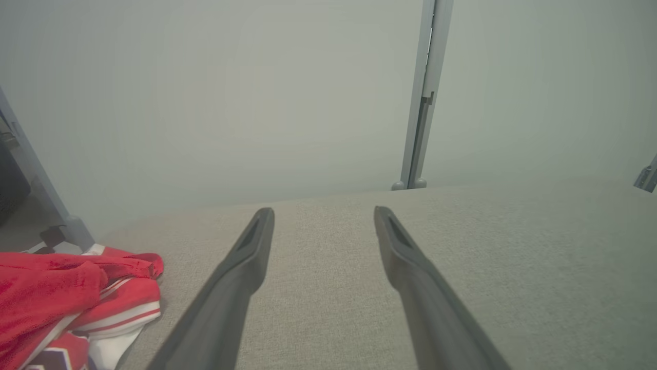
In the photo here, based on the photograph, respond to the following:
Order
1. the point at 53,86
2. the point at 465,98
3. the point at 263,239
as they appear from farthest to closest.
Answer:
the point at 465,98 → the point at 53,86 → the point at 263,239

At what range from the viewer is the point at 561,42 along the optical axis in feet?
2.130

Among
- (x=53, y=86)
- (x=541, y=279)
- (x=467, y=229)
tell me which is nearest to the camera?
(x=541, y=279)

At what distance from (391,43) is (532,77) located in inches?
17.03

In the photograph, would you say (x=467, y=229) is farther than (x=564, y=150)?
No

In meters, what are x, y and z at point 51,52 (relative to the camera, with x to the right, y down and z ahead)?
(-0.586, -0.304, 0.494)

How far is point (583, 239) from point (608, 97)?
30.29 inches

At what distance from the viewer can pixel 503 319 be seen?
0.237 m

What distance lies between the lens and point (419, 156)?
2.547ft

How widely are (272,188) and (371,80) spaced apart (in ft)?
1.305

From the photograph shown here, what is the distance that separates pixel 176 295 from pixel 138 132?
1.689ft

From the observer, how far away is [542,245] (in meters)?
0.324

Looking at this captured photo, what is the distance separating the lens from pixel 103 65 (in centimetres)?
52.5

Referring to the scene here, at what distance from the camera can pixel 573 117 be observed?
76.7 cm

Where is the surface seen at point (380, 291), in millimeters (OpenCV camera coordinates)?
(56, 103, 271)

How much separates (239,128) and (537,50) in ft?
2.694

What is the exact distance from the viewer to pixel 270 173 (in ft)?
2.349

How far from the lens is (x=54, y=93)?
0.532 m

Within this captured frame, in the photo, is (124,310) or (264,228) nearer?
(264,228)

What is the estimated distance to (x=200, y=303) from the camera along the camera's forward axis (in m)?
0.064

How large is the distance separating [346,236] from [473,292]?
0.541 feet

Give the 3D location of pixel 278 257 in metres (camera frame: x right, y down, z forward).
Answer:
(-0.064, 0.079, 0.324)

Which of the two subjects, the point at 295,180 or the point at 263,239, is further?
the point at 295,180
